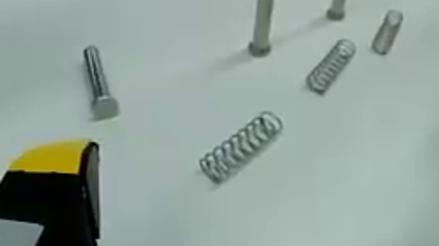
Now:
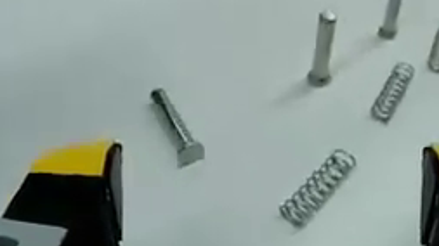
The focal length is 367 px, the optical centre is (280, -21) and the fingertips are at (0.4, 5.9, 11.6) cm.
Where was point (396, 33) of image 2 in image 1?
[344, 16]
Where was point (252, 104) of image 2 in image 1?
[187, 68]
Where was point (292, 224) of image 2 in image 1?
[211, 179]
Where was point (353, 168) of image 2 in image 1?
[279, 132]
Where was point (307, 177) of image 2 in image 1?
[231, 134]
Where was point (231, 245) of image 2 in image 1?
[147, 194]
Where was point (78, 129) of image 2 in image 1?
[18, 83]
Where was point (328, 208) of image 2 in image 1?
[251, 168]
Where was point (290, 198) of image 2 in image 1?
[211, 152]
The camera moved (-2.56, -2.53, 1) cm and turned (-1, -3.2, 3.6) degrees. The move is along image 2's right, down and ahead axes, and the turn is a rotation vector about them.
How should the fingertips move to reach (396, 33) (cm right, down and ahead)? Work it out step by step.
In image 1: (344, 16)
Lens distortion: too large to triangulate
Depth: about 31.4 cm
Right of the camera: about 10.3 cm
Down from the camera: about 4.9 cm
From the fingertips = (right, down, depth) - fingertips = (10.3, 4.9, 31.4) - (0.4, 5.9, 11.6) = (9.9, -1.0, 19.8) cm
Between the fingers? no
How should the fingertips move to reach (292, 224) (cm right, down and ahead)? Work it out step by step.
In image 1: (211, 179)
Lens distortion: too large to triangulate
Depth: about 16.3 cm
Right of the camera: about 0.6 cm
Down from the camera: about 13.0 cm
From the fingertips = (right, down, depth) - fingertips = (0.6, 13.0, 16.3) - (0.4, 5.9, 11.6) = (0.2, 7.1, 4.7) cm
Between the fingers? no
